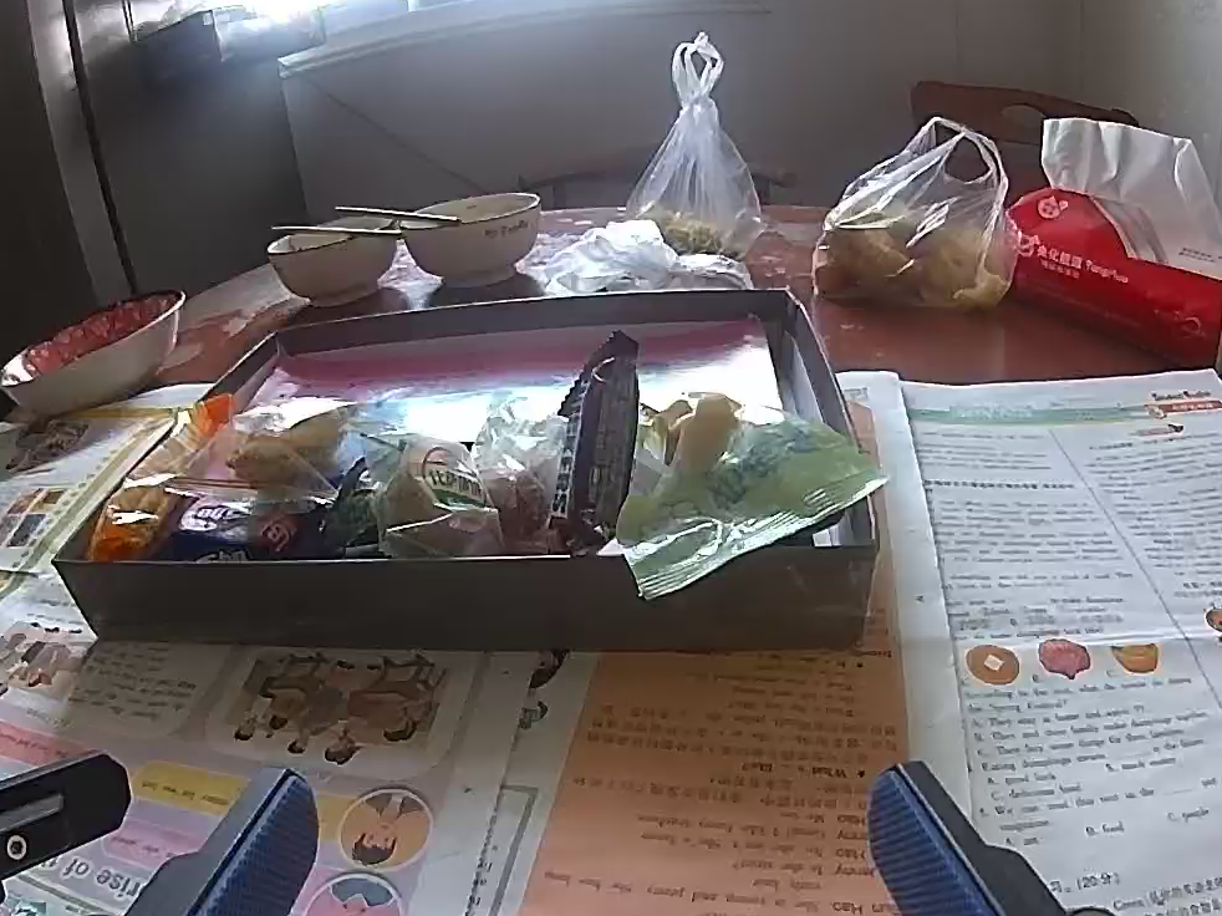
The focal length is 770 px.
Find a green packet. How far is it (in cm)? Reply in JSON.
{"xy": [782, 476], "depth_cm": 21.4}
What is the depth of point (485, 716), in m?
0.227
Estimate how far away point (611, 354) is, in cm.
24.9
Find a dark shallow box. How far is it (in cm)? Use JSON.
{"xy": [795, 594], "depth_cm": 22.1}
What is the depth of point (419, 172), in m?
1.305
